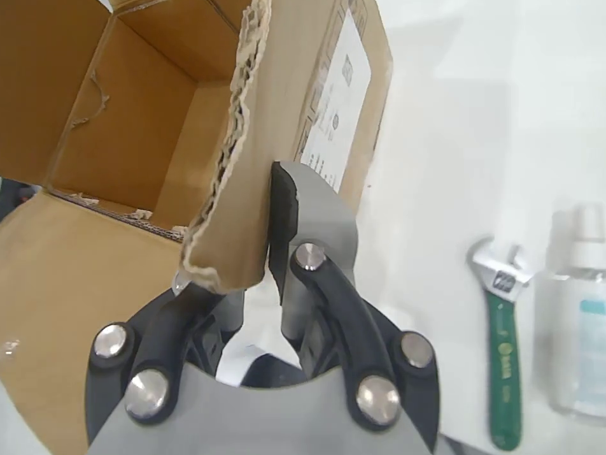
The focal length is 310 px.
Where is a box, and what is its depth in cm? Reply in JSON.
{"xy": [151, 115], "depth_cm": 41.9}
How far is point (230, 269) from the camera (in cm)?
8.6
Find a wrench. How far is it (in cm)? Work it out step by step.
Pixel: (502, 281)
Edge pixels: (499, 259), (521, 435)
Apparent span = √((521 − 499)² + (435 − 259)²) = 177 px
Physical span ≈ 12.5 cm
Depth = focal length × physical span / apparent span = 310 × 12.5 / 177 = 21.9 cm
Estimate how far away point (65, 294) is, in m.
0.197
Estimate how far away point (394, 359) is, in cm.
6.5
